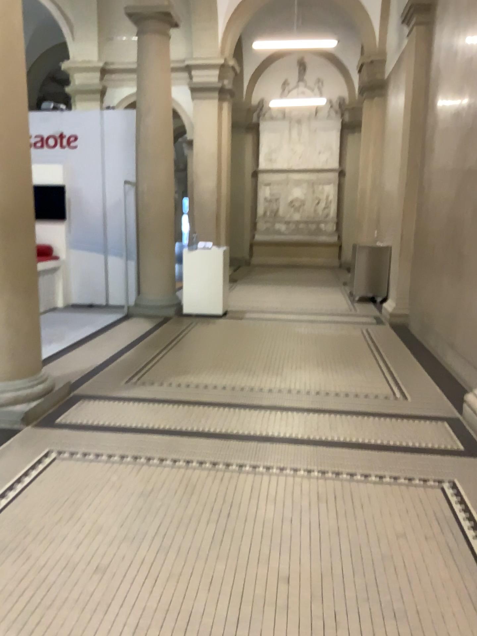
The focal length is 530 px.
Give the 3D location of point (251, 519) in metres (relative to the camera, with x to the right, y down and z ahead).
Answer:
(0.07, 1.02, 2.62)

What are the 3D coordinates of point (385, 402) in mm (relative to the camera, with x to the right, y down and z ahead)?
(1175, 728, 4246)

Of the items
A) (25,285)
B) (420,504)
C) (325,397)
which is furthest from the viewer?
(325,397)

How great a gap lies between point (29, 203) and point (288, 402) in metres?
2.45

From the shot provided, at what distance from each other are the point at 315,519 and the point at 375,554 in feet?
1.16

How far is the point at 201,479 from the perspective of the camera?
118 inches

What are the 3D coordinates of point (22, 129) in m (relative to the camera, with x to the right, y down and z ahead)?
(-1.49, -1.26, 3.69)

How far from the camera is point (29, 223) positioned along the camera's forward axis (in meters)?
3.77

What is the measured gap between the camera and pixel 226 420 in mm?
3910

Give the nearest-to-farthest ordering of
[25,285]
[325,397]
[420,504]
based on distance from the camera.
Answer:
[420,504], [25,285], [325,397]

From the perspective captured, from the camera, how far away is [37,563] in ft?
7.35

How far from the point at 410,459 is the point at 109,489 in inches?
70.8

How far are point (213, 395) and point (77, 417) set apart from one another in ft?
3.67

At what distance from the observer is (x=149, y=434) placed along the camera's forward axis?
3.61 meters

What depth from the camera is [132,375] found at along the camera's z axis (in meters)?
4.88

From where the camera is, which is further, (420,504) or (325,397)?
(325,397)

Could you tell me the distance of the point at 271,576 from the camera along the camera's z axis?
219cm

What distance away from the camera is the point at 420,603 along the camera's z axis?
80.7 inches

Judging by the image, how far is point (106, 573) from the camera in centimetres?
219

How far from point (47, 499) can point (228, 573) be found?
3.61 ft

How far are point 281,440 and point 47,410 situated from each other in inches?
69.1

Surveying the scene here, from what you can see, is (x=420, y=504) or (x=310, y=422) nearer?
(x=420, y=504)

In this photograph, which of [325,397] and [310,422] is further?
[325,397]
